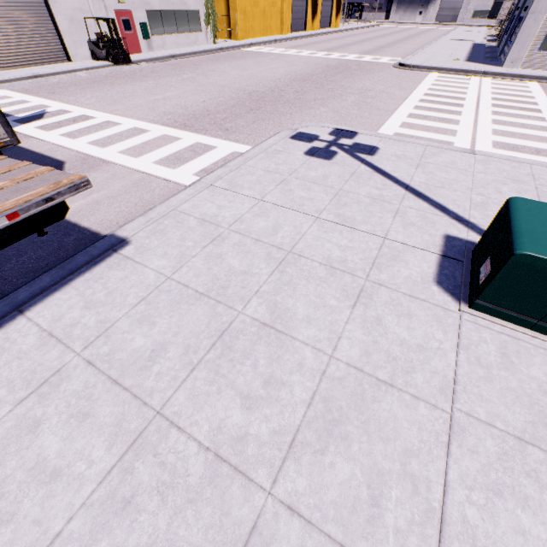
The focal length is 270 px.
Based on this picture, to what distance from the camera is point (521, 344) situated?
3232mm

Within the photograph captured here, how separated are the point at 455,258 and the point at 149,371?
15.2 ft

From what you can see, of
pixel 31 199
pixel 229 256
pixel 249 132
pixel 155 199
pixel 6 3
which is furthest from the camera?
pixel 6 3

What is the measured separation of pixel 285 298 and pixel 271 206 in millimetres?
2384

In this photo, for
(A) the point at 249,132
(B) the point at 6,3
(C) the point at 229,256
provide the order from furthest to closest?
(B) the point at 6,3 → (A) the point at 249,132 → (C) the point at 229,256

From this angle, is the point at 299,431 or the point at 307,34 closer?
the point at 299,431

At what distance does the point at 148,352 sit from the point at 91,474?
1.14 m

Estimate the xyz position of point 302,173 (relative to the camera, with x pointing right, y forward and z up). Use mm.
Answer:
(696, 6457, 2371)

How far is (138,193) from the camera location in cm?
623

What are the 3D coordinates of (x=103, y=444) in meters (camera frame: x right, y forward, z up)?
(-1.53, 2.46, -1.54)

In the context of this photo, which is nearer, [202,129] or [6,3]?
[202,129]

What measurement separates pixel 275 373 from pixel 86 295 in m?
2.78

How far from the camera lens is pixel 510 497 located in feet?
7.29

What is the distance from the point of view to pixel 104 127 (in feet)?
30.8

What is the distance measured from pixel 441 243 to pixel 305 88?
13258 mm

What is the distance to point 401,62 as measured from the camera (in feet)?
62.8

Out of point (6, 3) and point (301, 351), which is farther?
point (6, 3)

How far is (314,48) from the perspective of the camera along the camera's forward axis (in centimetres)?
2733

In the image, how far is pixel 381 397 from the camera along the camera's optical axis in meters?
2.79

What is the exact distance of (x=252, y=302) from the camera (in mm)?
3666

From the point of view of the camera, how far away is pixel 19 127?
928 centimetres

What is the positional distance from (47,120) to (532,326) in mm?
14397

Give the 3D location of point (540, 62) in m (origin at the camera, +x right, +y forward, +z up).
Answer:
(17.04, 17.45, 13.44)
